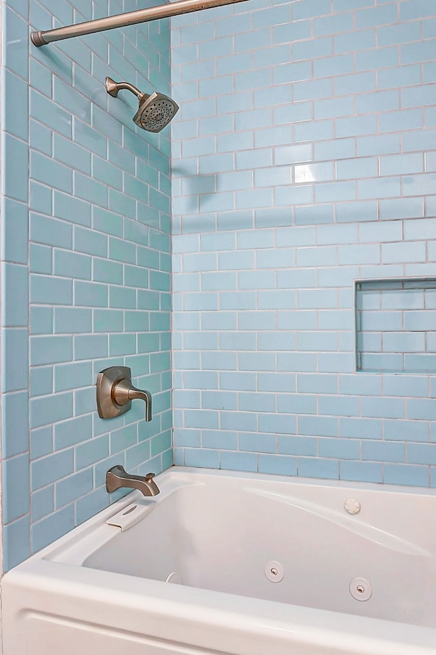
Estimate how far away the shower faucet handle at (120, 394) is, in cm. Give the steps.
Edge pixels: (95, 394), (151, 395)
Physical size ≈ 17.9 cm
Size in the image = √((151 − 95)² + (395 − 394)²) = 56 px
Focal length ≈ 480 px
Distance = focal length × physical size / size in the image = 480 × 17.9 / 56 = 153.4 cm
